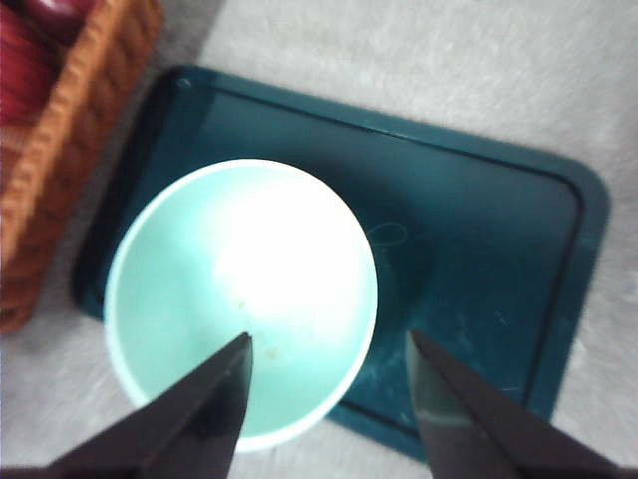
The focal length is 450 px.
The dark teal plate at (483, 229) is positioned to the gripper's right.
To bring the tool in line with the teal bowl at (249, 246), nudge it left.
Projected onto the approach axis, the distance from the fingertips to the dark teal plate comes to 111mm.
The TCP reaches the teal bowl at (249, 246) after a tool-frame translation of 43mm left, 22mm down and 126mm forward.
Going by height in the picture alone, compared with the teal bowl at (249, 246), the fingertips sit lower.
